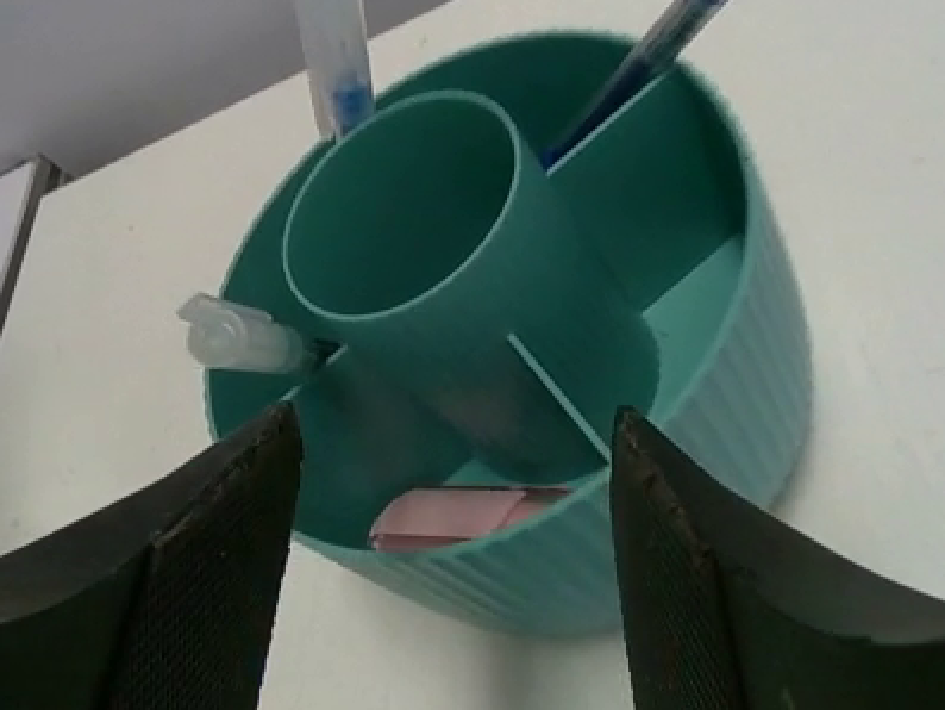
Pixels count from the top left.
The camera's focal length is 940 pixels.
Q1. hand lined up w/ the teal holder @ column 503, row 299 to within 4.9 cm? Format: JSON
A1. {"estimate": true}

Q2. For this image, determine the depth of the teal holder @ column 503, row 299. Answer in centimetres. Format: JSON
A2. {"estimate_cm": 19.3}

